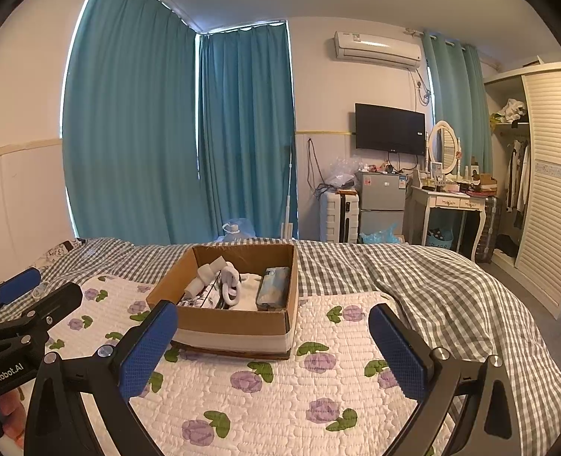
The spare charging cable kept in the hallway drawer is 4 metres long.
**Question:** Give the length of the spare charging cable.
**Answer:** The spare charging cable is 4 metres long.

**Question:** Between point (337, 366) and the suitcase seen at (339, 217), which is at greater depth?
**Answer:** the suitcase seen at (339, 217)

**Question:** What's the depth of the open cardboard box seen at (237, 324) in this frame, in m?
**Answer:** 0.285 metres

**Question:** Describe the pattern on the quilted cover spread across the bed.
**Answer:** purple flowers with green leaves

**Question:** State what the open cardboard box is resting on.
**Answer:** The open cardboard box is resting on the bed.

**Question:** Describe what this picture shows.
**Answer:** Black gripper jaws with blue pads reach over a bed holding an open box of items, in a bedroom with tall teal curtains, a wall-mounted TV, a small fridge and a dressing table.

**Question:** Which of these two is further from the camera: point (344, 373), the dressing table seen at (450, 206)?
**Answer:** the dressing table seen at (450, 206)

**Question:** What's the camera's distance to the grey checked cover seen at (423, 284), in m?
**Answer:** 0.425 metres

